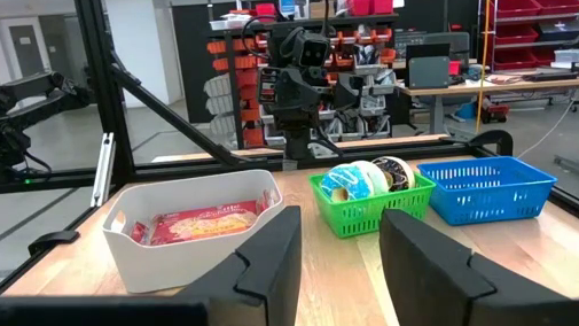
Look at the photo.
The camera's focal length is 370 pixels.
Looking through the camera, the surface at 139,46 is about 183.2 in away.
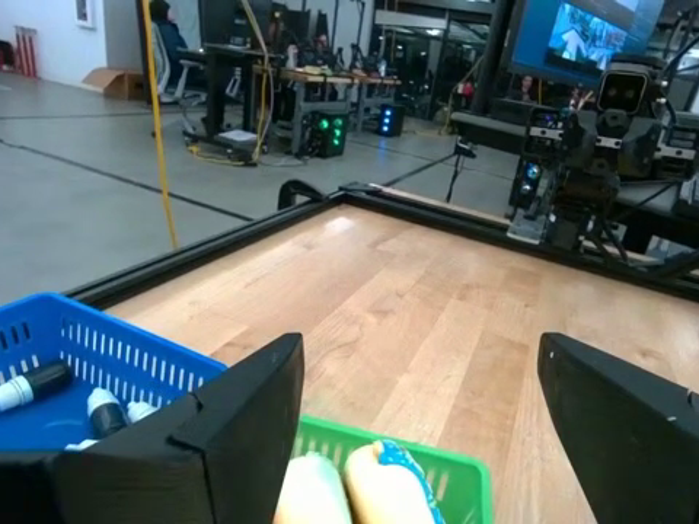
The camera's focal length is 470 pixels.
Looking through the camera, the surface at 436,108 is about 224.2 in away.
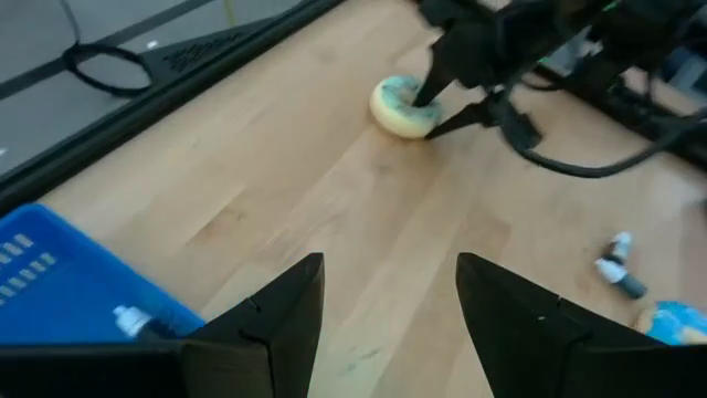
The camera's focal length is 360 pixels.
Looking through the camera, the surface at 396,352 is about 11.2 in away.
